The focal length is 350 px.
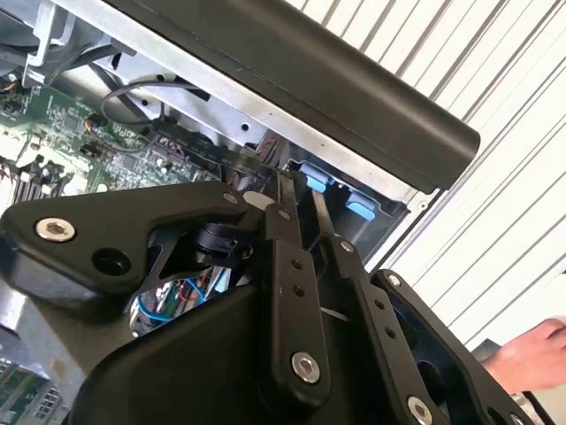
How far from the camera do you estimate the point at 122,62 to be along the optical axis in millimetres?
219

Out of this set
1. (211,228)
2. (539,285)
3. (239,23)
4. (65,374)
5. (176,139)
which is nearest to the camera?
(65,374)

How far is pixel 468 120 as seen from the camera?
0.317m

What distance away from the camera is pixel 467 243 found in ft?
1.232

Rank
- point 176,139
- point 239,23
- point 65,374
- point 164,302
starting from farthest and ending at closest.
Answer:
point 164,302 → point 176,139 → point 239,23 → point 65,374

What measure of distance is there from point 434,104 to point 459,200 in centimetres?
22.0

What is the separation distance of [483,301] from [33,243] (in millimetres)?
461

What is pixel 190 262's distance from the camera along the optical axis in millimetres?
105

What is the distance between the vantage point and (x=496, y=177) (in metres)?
0.341

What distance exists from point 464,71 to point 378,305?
0.280 metres

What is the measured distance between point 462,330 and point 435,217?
0.172 m

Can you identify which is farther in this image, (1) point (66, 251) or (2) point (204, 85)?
(2) point (204, 85)

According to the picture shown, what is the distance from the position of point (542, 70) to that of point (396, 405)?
34.2 centimetres

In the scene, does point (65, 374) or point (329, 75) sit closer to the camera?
point (65, 374)

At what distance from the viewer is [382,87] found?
0.517 ft

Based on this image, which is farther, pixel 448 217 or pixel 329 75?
pixel 448 217

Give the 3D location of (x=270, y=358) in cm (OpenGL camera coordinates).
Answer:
(-0.2, -2.7, -6.5)

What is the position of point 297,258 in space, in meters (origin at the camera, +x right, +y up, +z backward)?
(0.004, -0.013, -0.097)

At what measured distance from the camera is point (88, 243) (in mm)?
70

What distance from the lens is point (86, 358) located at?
0.062 meters

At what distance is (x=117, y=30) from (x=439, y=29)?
25.1 cm

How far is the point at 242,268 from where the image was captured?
11.2 cm

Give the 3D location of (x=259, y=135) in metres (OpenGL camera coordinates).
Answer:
(-0.015, 0.050, -0.237)
